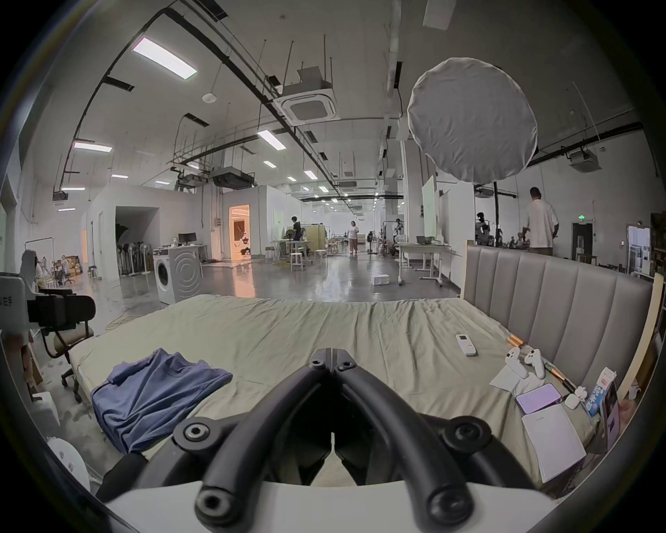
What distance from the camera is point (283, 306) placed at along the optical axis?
1129mm

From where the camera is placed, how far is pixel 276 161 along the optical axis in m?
7.776

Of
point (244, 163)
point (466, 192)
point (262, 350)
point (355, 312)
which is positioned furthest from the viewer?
point (244, 163)

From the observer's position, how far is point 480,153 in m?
0.857

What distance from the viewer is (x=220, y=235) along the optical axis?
7.496 metres

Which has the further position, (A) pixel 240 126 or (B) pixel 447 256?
(A) pixel 240 126

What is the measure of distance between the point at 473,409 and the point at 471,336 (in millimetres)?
415

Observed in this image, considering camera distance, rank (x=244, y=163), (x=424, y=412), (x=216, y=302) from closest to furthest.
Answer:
(x=424, y=412) < (x=216, y=302) < (x=244, y=163)

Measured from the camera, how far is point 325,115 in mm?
3058

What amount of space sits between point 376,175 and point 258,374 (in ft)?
29.342

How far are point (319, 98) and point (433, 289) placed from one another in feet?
12.326

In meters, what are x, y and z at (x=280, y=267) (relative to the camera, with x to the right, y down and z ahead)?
(-1.595, 0.010, 5.809)

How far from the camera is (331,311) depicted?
1049mm

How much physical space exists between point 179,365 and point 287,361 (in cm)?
37.3

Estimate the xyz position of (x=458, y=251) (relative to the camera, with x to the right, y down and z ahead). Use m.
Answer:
(2.088, -0.249, 2.863)

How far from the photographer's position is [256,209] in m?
7.239

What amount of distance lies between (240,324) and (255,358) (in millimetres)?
319

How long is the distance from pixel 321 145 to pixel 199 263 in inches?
288.67

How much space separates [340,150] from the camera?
7851 millimetres

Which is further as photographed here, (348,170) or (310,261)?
(348,170)

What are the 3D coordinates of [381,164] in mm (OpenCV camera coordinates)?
(2071, -4407, 7604)

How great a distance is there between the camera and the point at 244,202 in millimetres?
7292
